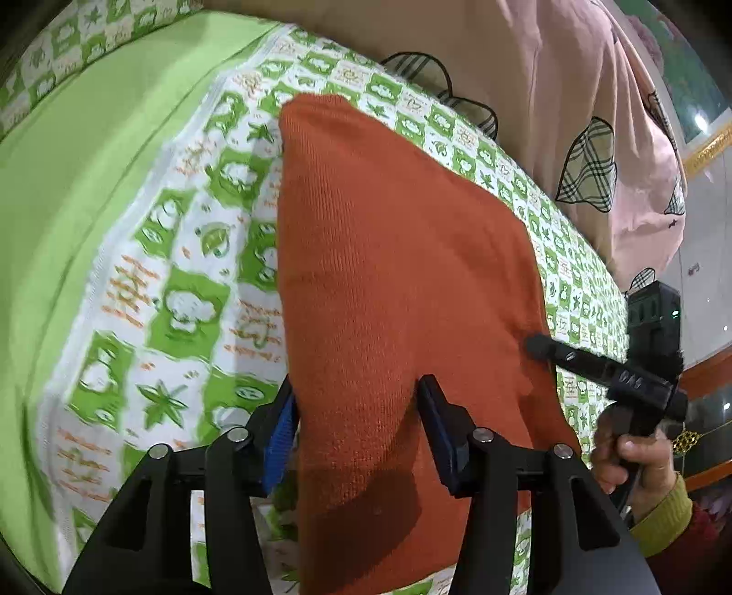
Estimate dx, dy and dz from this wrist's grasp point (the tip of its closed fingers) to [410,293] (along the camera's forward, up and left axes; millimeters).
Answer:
(12, 42, -26)

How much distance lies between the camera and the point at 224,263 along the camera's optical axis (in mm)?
147

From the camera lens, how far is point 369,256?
0.130 metres

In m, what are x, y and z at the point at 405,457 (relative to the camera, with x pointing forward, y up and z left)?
(0.106, -0.063, -0.019)

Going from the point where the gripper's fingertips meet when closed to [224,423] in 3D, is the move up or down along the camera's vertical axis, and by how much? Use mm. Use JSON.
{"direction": "down", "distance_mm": 23}

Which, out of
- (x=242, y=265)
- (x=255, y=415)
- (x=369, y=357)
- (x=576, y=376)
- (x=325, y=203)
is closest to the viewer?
(x=255, y=415)

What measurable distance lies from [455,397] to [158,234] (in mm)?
192

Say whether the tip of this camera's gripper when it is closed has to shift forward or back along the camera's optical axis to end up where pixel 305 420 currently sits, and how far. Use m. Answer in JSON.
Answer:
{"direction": "back", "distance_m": 0.026}

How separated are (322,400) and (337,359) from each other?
0.017 metres

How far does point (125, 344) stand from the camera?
10.6 cm

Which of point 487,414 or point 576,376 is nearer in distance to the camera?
point 487,414

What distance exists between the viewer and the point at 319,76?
0.721 feet

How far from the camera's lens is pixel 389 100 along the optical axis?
25.5 centimetres

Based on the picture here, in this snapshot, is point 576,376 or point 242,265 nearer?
point 242,265

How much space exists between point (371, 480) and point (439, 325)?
0.091 metres

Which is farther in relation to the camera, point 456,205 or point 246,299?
point 456,205

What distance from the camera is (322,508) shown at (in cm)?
9.1

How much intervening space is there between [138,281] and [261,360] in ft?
0.272

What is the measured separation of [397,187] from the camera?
0.586 ft

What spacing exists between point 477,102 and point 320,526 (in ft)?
1.527

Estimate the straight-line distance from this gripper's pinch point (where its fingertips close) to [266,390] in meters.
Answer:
0.051

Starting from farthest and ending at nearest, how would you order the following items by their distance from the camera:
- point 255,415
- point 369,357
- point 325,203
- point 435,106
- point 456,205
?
point 435,106 → point 456,205 → point 325,203 → point 369,357 → point 255,415

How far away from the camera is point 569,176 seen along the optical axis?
369mm

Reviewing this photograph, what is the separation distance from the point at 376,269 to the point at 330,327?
36 mm

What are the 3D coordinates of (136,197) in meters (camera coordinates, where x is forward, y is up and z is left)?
(0.125, 0.069, 0.140)

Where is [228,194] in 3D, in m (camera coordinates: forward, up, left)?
(0.156, 0.072, 0.084)

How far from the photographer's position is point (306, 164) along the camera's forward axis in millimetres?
142
